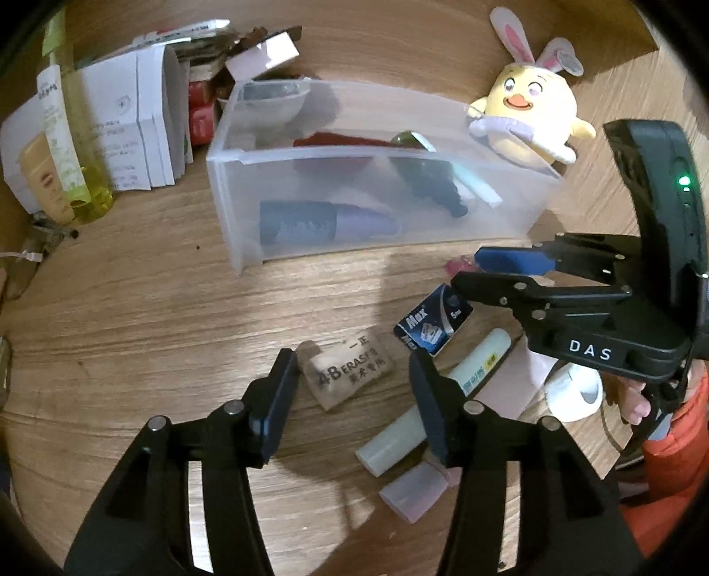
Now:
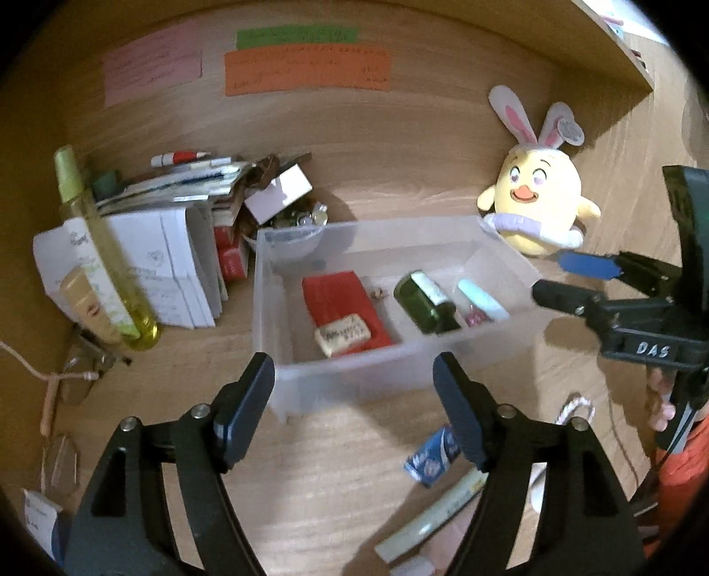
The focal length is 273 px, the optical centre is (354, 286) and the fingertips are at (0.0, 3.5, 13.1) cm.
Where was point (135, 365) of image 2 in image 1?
[82, 236]
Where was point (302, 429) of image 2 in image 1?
[262, 279]
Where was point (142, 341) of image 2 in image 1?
[93, 210]
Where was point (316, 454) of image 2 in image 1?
[278, 309]
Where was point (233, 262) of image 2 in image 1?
[204, 123]
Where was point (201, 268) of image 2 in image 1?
[169, 114]
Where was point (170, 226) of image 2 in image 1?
[145, 65]
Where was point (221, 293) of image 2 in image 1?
[186, 154]
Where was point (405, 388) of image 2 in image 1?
[389, 242]
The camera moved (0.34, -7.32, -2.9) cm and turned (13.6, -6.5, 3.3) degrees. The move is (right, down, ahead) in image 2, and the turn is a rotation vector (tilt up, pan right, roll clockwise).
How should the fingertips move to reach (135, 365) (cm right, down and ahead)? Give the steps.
In image 1: (82, 236)
Lens distortion: too large to triangulate
Depth ≈ 20.5 cm
Right of the camera ≈ -22.6 cm
Down from the camera ≈ 8.1 cm
Offset = (right, down, depth) - fingertips = (-22.6, 8.1, 20.5) - (0.0, 3.5, 13.1) = (-22.6, 4.6, 7.4) cm
Between the fingers? no
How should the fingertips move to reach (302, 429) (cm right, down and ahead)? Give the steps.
In image 1: (262, 279)
Lens distortion: too large to triangulate
Depth ≈ 18.5 cm
Right of the camera ≈ -3.9 cm
Down from the camera ≈ 10.9 cm
Offset = (right, down, depth) - fingertips = (-3.9, 10.9, 18.5) - (0.0, 3.5, 13.1) = (-3.9, 7.4, 5.4) cm
Between the fingers? no
